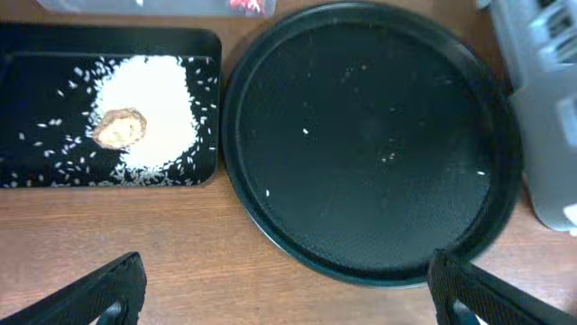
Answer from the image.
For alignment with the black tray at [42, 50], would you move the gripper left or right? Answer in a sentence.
The black tray at [42, 50] lies to the gripper's left.
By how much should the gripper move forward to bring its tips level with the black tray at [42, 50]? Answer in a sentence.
Only counting the approach direction, the black tray at [42, 50] is forward of the fingertip plane by 300 mm.
